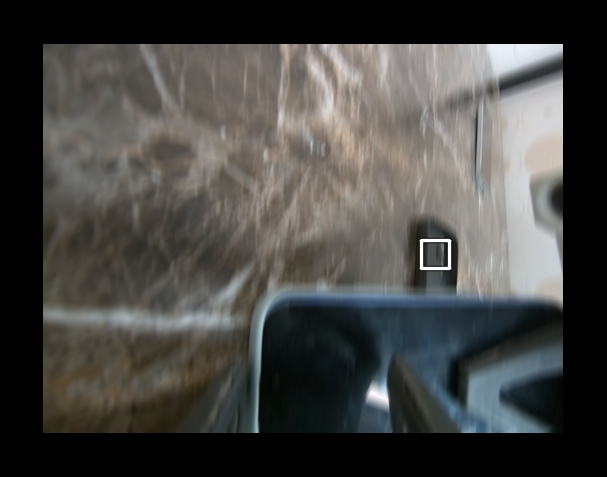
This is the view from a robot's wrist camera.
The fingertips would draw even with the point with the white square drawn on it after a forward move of 150 millimetres.
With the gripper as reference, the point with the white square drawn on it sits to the right.
